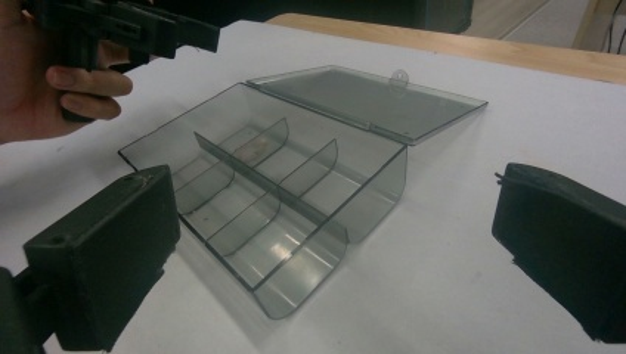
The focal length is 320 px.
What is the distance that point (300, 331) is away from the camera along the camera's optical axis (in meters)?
0.169

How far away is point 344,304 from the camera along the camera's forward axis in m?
0.175

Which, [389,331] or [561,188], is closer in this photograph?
[561,188]

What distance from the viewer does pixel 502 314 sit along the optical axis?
0.513ft

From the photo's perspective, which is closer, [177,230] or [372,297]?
[177,230]

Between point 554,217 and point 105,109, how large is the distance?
0.316 m

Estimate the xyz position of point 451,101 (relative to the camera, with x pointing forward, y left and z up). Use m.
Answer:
(0.291, -0.126, 0.069)

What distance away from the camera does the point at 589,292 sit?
0.061 metres

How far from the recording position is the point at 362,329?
0.538 ft

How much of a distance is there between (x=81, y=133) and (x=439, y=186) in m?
0.402

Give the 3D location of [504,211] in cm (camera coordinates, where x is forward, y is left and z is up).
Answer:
(7.8, -4.7, -0.9)

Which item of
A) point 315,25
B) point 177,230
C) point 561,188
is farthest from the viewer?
point 315,25

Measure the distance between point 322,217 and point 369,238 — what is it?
35 mm

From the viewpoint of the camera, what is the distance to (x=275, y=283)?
0.150 m

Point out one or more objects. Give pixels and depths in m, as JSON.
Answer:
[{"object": "dividers", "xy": [253, 152], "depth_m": 0.272}]

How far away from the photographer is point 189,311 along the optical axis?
0.188 metres

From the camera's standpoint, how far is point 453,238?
0.629 ft

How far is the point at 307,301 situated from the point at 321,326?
0.64 inches
